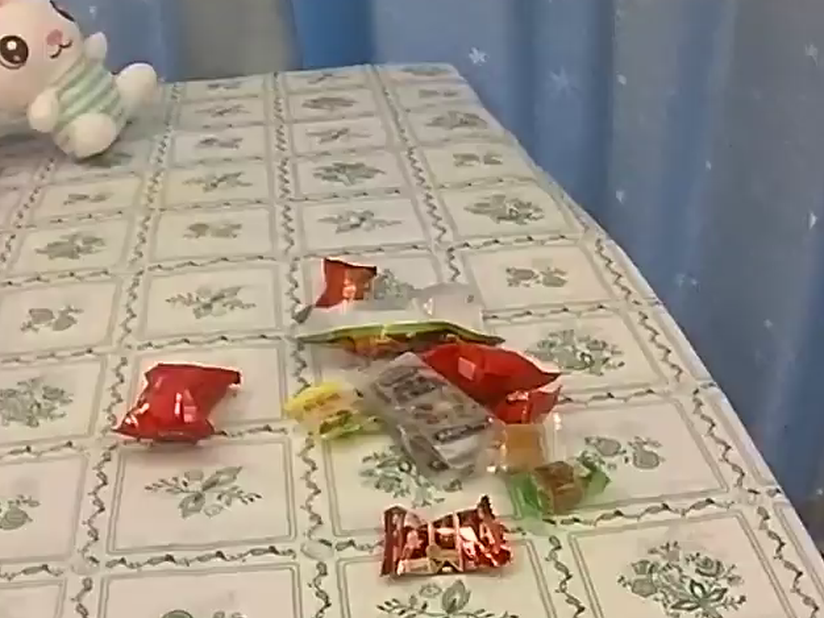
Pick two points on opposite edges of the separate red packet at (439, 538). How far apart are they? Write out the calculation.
True size ≈ 5.3 cm
Endpoints: (383, 544), (505, 532)
Apparent size = √((505 − 383)² + (544 − 532)²) = 123 px
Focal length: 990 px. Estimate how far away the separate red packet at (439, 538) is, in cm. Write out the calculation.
Distance from the camera = focal length × true size ÷ apparent size = 990 × 5.3 ÷ 123 = 42.7 cm
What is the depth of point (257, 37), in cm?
94.2
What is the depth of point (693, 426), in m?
0.48
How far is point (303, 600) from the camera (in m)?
0.41
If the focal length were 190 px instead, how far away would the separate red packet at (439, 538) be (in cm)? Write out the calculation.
Distance from the camera = focal length × true size ÷ apparent size = 190 × 5.3 ÷ 123 = 8.2 cm
